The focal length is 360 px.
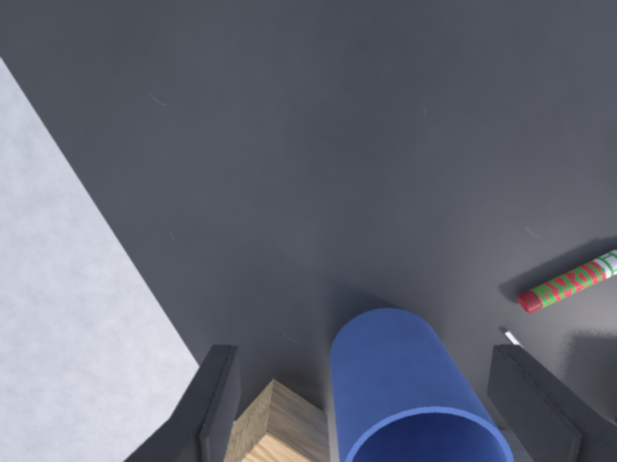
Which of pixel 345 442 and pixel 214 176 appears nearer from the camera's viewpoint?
pixel 345 442

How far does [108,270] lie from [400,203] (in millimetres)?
1274

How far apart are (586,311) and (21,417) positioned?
1.864m

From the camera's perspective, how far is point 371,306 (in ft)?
0.837

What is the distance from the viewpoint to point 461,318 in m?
0.257

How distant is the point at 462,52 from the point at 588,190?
0.122m

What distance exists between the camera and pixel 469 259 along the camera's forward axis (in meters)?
0.246

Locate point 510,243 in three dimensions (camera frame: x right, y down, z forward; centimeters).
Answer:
(13.6, 0.8, 24.4)

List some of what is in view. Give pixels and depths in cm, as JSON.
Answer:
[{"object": "mug", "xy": [401, 382], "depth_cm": 18.0}, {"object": "marker", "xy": [569, 283], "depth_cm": 23.8}, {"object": "block", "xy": [280, 429], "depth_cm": 22.9}]

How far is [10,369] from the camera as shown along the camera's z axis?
1349mm

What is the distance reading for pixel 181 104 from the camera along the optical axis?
0.221 metres

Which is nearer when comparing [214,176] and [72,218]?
[214,176]

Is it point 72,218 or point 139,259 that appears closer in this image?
point 139,259

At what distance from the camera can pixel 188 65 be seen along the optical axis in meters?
0.216

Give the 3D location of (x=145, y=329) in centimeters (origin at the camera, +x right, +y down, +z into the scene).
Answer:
(-59.2, 35.8, 130.9)

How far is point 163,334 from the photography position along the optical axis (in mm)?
1314

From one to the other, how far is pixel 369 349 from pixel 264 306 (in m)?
0.080

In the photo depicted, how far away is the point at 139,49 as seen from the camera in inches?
8.40
